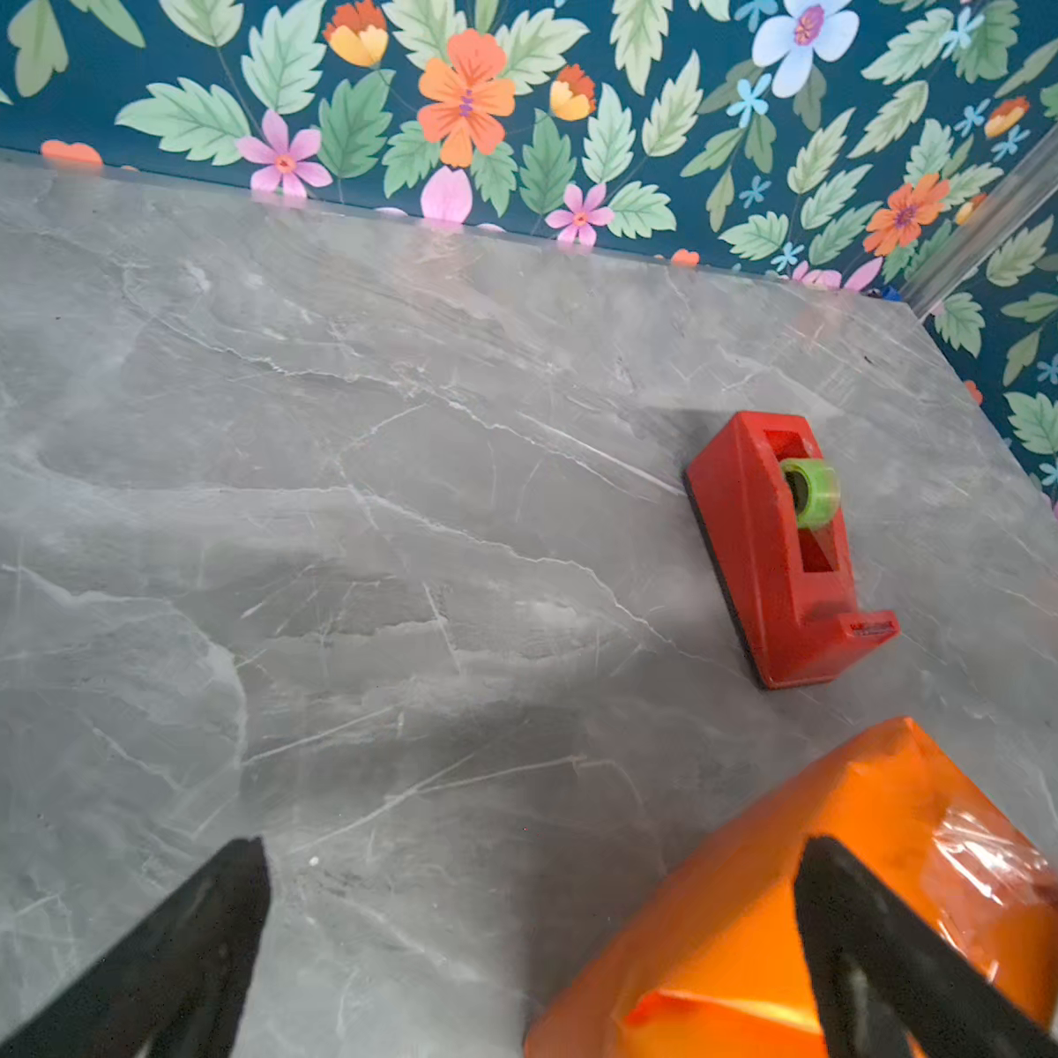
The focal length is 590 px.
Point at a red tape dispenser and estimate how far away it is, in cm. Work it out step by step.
Pixel: (763, 479)
Edge pixels: (720, 573), (843, 521)
Apparent span = √((843 − 720)² + (573 − 521)²) = 134 px
Physical span ≈ 7.8 cm
Depth = focal length × physical span / apparent span = 590 × 7.8 / 134 = 34.3 cm
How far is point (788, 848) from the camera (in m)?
0.174
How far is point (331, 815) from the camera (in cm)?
24.9
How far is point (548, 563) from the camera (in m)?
0.348
